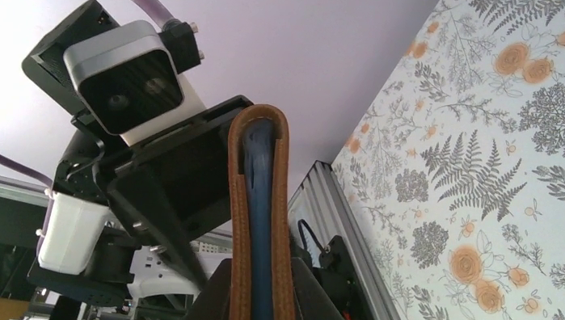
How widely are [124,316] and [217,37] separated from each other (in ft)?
10.764

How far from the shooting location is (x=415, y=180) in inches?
20.44

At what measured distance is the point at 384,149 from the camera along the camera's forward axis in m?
0.601

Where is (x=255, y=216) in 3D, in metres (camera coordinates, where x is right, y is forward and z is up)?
(-0.007, 0.084, -0.013)

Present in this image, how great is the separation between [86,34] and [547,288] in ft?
1.416

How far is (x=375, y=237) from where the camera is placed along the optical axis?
1.841 ft

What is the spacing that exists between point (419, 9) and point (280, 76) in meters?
0.271

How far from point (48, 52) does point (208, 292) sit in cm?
20.8

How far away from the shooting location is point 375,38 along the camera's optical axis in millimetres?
641

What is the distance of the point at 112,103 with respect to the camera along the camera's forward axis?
15.6cm

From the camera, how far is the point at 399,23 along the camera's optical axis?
630 mm

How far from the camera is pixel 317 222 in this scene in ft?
2.381

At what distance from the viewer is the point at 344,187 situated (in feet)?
2.223

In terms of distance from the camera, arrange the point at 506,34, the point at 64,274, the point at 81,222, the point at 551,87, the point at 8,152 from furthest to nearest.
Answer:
1. the point at 8,152
2. the point at 506,34
3. the point at 64,274
4. the point at 551,87
5. the point at 81,222

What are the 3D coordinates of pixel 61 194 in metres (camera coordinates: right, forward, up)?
(-0.209, 0.314, -0.033)

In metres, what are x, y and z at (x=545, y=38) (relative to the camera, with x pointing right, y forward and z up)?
(0.294, 0.402, 0.137)

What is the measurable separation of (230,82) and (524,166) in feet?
1.548

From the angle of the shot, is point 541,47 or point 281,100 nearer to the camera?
point 541,47

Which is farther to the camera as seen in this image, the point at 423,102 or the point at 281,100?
the point at 281,100

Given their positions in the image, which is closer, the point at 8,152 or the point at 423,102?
the point at 423,102

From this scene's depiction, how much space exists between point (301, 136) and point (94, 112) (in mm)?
613

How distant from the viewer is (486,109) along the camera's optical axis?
0.445 m

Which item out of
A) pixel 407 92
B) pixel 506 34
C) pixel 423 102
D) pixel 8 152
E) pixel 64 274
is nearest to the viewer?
pixel 64 274
